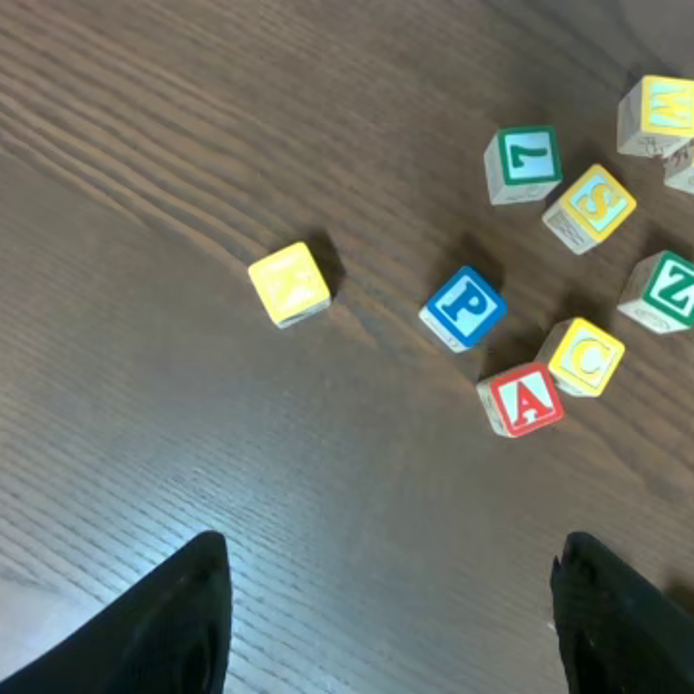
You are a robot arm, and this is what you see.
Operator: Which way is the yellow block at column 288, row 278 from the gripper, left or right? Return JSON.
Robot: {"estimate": "left"}
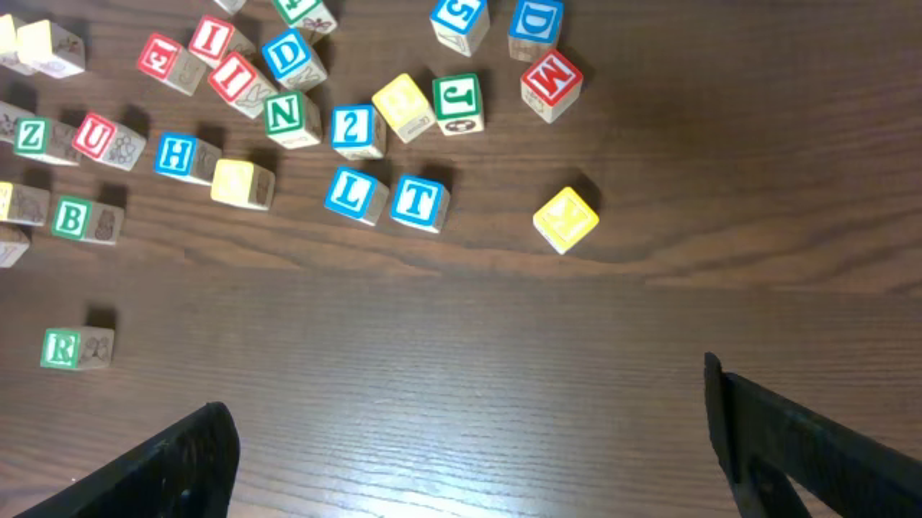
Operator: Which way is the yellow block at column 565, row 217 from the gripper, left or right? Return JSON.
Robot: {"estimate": "right"}
